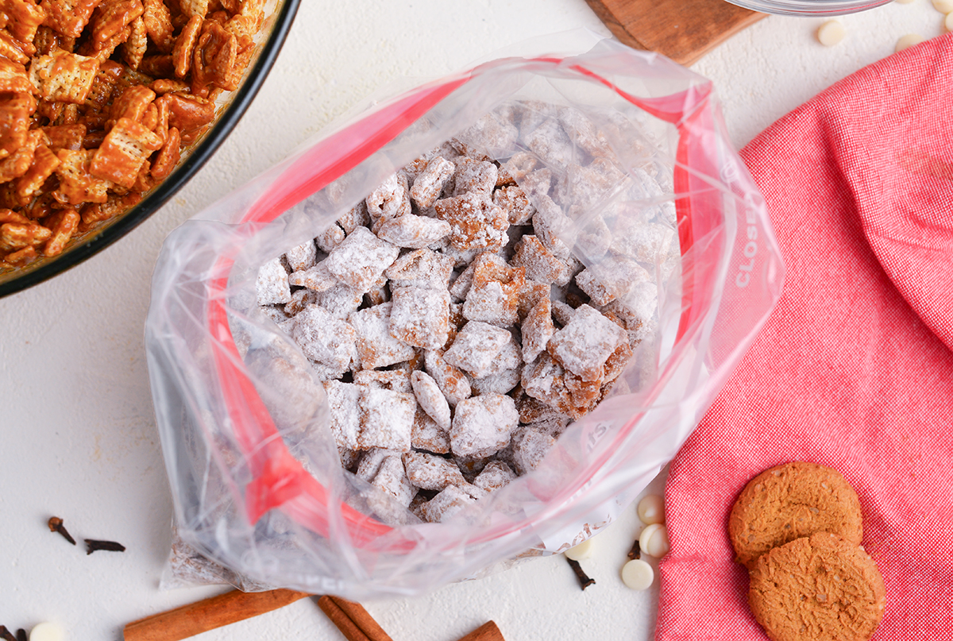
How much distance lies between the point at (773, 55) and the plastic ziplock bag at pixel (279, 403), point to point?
24.5 centimetres.
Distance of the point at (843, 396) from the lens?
37.4 centimetres.
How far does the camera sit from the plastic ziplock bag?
31.1 centimetres.
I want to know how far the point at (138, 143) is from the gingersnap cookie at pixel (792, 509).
26.5 centimetres.
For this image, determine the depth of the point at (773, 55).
38.8 centimetres.
